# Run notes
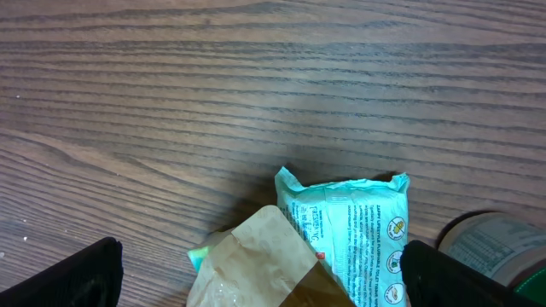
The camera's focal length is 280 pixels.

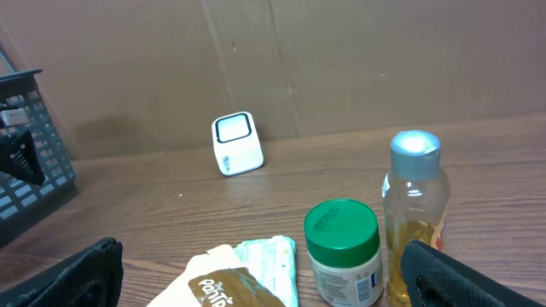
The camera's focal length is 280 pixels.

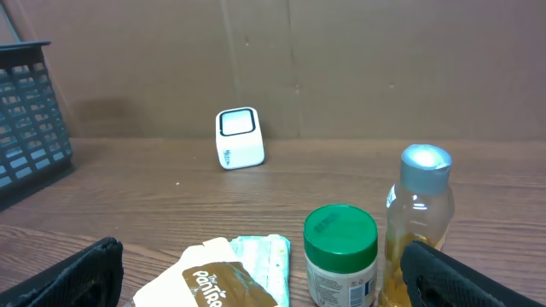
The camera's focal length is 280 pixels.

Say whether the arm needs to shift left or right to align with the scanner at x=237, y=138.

left

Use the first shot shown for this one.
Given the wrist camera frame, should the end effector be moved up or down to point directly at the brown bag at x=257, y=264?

down

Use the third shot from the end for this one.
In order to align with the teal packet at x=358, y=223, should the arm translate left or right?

right

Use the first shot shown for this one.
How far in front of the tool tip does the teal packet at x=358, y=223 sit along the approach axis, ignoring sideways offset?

4.7 cm

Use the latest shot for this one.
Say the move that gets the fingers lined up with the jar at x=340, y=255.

5.6 cm right, 9.6 cm down

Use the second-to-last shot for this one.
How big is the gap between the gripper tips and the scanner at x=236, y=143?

45.0 cm

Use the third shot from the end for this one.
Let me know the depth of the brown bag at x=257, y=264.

14.2 cm

